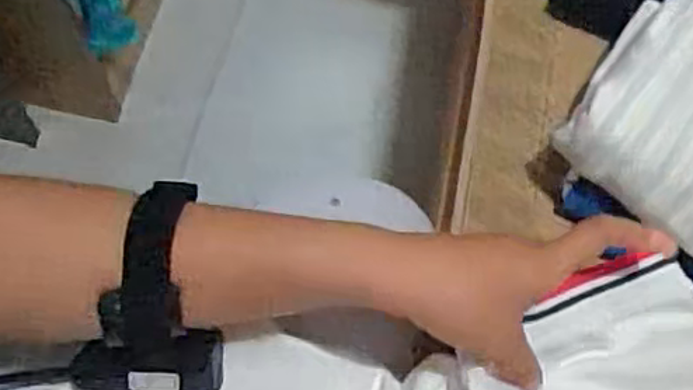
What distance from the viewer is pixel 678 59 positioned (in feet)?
1.631

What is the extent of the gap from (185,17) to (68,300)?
28.36 inches

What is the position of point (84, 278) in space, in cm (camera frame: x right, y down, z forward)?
(-11.7, 3.7, 41.0)

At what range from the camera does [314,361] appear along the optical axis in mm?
486

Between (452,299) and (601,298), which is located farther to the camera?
(601,298)

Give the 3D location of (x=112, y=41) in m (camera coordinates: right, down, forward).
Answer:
(-0.224, -0.149, 0.862)

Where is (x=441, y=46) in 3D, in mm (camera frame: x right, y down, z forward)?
(112, -175, 1015)

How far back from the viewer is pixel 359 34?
3.418 ft

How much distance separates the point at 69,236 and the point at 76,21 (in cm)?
45.8

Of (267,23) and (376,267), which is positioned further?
(267,23)

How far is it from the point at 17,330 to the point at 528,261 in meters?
0.241

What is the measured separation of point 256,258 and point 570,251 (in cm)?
15.8

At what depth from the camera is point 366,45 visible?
1040 millimetres

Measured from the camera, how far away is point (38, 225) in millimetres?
402

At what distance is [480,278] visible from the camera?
0.428m

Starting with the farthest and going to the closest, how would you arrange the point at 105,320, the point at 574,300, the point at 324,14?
the point at 324,14 → the point at 574,300 → the point at 105,320

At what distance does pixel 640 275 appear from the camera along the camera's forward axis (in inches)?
19.57

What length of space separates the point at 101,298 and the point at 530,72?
323 millimetres

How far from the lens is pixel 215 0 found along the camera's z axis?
42.36 inches

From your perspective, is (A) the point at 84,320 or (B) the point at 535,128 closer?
(A) the point at 84,320

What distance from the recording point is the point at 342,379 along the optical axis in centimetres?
48.7

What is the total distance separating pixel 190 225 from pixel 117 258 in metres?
0.035

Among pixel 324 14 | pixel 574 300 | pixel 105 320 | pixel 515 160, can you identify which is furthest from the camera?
pixel 324 14
